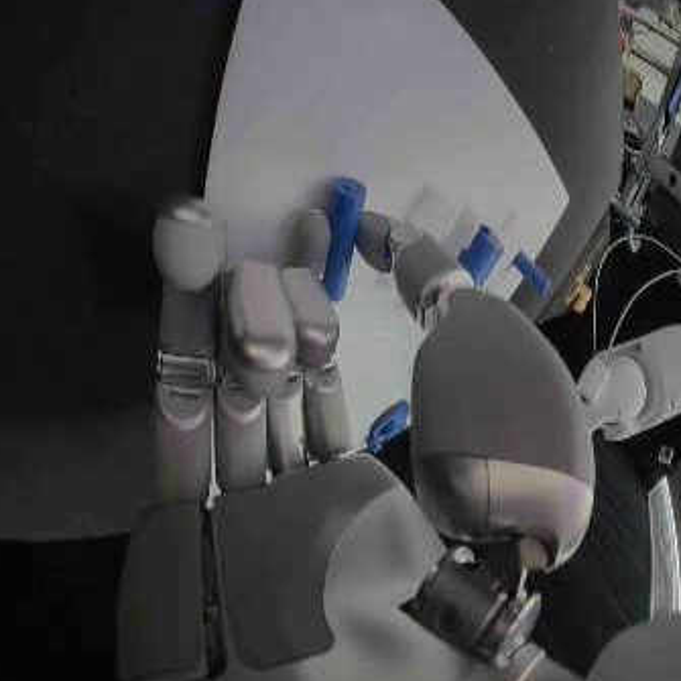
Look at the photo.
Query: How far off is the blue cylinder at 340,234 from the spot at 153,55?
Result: A straight line from the spot at 153,55 to the blue cylinder at 340,234 would be 9.4 centimeters long.
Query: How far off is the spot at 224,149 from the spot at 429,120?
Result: A straight line from the spot at 429,120 to the spot at 224,149 would be 9.5 centimeters long.
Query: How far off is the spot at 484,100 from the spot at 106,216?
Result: A straight line from the spot at 106,216 to the spot at 484,100 would be 18.7 centimeters long.
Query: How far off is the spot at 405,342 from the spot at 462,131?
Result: A straight line from the spot at 462,131 to the spot at 405,342 would be 15.4 centimeters long.
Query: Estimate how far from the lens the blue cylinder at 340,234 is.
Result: The picture puts the blue cylinder at 340,234 at a depth of 12.1 centimeters.
